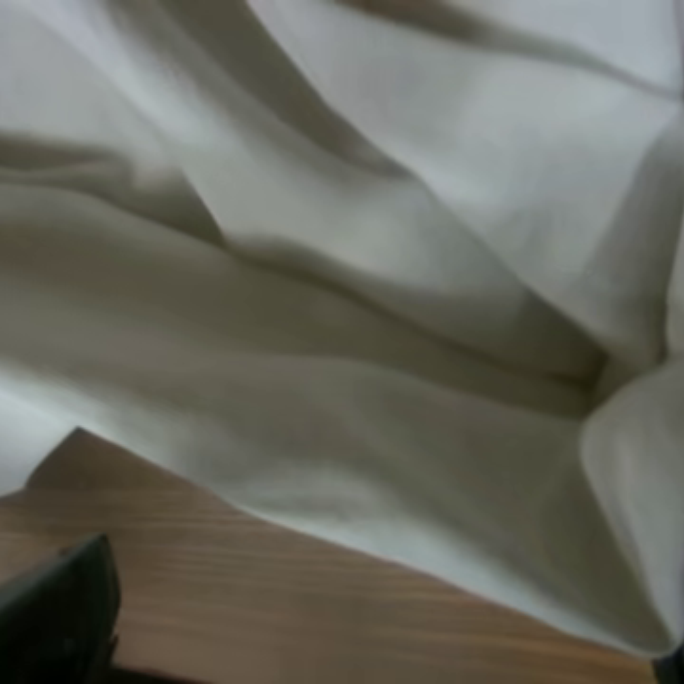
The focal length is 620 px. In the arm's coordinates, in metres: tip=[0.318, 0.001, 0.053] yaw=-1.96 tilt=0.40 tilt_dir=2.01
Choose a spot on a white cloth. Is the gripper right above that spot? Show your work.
White cloth: pixel (456, 265)
Where the gripper would land: (453, 360)
Gap right in the image ~ -0.002 m
Gap up in the image ~ 0.020 m
Image right, in the arm's axes = (cos(yaw), sin(yaw)) = (cos(-1.96), sin(-1.96)) = (-0.379, -0.925)
Image up, in the arm's axes = (-sin(yaw), cos(yaw)) = (0.925, -0.379)
Move = gap right * image right + gap up * image up = -0.002 * (-0.379, -0.925) + 0.020 * (0.925, -0.379) = (0.019, -0.006) m
Goal = tip + move = (0.318, 0.001) + (0.019, -0.006) = (0.337, -0.005) m
Length of the move = sqrt(0.019**2 + (-0.006)**2) = 0.01992 m
Lined up (within 0.02 m)? 0.01992 < 0.02, so yes
